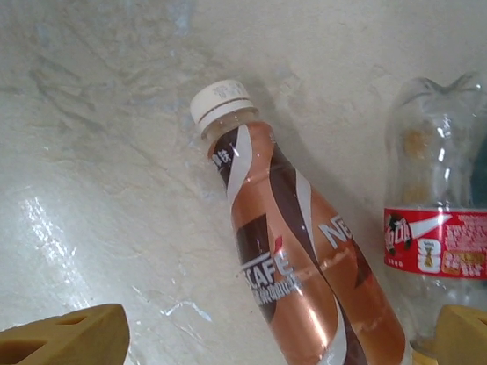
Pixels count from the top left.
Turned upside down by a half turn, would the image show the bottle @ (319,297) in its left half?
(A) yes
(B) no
(A)
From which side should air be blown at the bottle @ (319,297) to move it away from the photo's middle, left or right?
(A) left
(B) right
(A)
